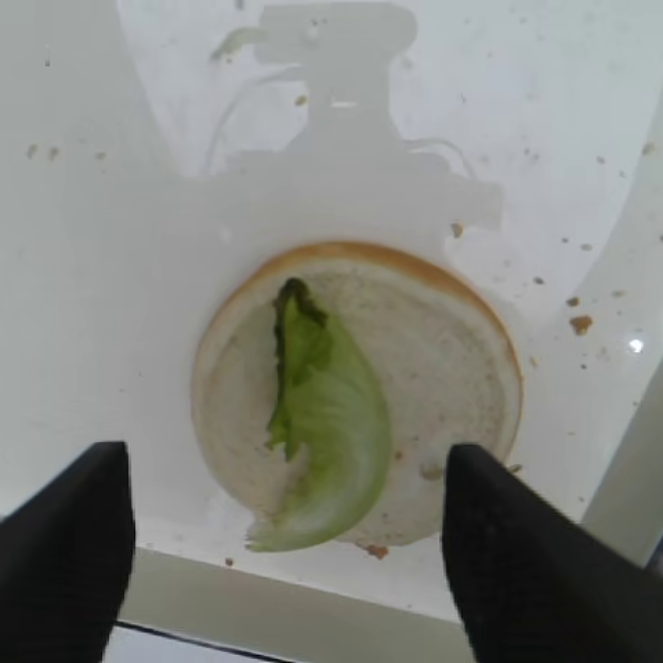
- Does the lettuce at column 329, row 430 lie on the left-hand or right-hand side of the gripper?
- right
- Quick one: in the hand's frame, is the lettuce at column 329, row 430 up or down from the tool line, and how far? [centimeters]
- down: 2.7 cm
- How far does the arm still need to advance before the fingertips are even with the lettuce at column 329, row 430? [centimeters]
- 6.5 cm
